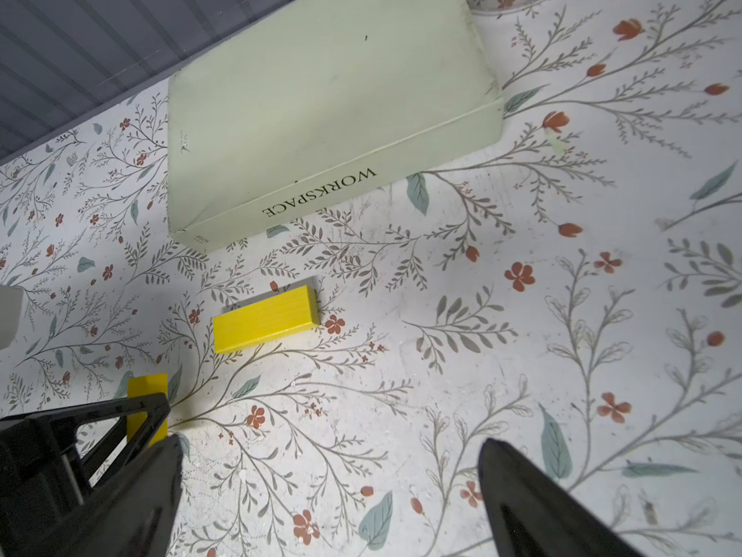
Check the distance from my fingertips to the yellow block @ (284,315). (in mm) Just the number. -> 154
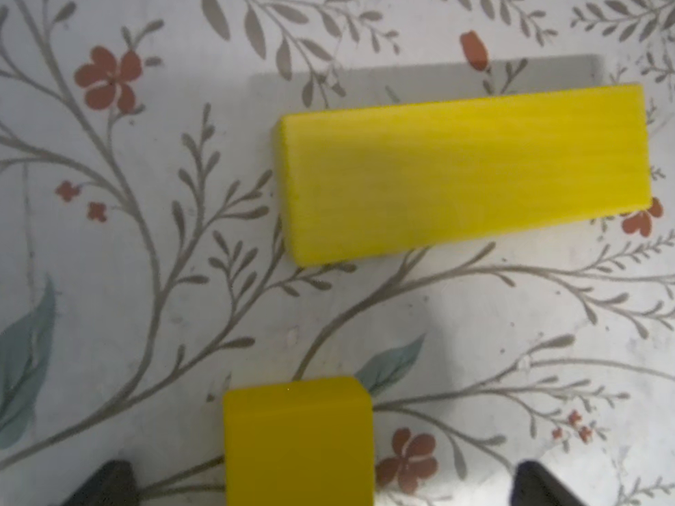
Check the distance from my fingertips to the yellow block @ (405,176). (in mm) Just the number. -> 62
